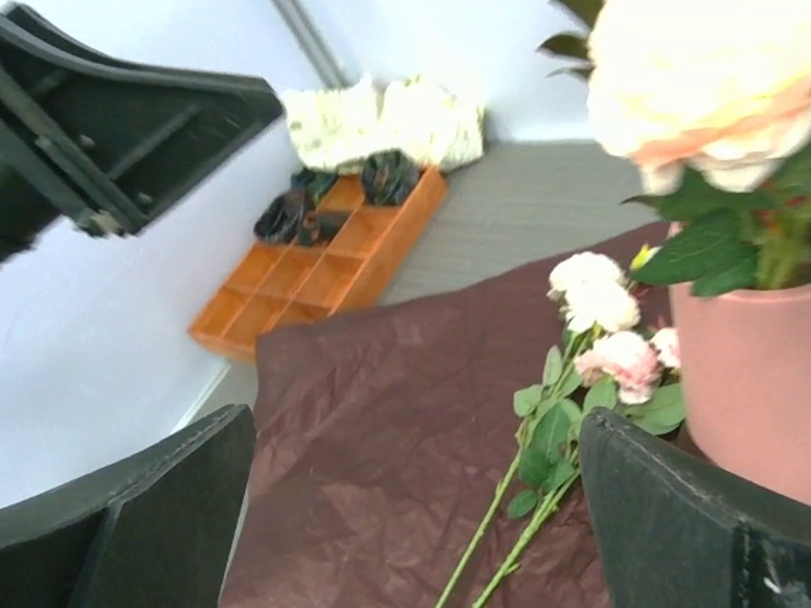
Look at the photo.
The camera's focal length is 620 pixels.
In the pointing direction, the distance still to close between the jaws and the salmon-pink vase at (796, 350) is 3 inches.
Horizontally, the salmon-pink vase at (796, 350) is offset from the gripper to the right.
